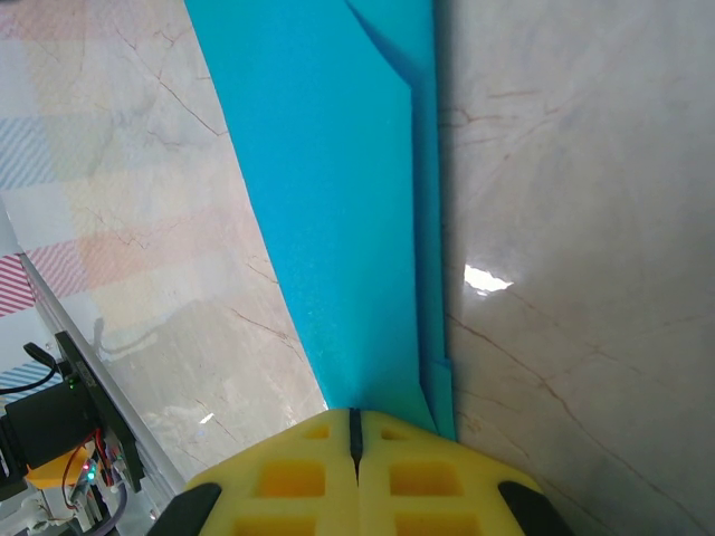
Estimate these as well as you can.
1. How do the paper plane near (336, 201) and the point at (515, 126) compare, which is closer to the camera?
the point at (515, 126)
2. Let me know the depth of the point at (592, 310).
about 51 mm
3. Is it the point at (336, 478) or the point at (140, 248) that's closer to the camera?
the point at (336, 478)
